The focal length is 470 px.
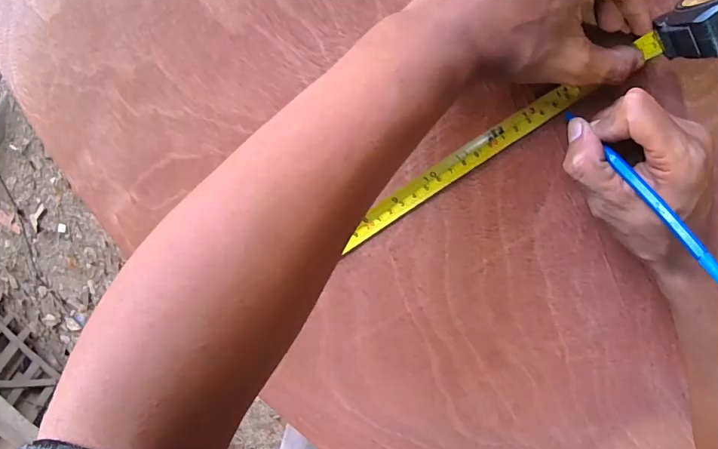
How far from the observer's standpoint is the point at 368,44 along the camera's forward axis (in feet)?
0.706

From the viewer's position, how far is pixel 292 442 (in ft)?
1.982

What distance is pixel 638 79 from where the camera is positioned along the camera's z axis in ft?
0.796

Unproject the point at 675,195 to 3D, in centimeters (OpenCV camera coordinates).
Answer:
(16.5, -1.7, 20.2)

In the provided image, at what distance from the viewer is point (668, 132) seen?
7.57 inches

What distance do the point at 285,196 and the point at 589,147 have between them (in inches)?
6.68

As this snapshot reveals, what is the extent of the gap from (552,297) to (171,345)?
0.887 ft

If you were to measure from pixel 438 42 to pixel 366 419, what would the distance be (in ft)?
1.075

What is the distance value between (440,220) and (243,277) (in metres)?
0.180

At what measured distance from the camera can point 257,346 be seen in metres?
0.169

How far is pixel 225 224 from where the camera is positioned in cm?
15.8

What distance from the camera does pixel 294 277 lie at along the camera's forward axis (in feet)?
0.561

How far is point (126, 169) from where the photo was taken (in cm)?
33.2

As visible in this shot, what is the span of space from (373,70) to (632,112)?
13.1cm

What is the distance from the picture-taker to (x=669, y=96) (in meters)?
0.245

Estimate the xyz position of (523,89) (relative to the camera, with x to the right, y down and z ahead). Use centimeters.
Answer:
(9.9, -8.4, 26.3)

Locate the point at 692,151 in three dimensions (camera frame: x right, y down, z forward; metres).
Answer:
(0.167, -0.039, 0.189)
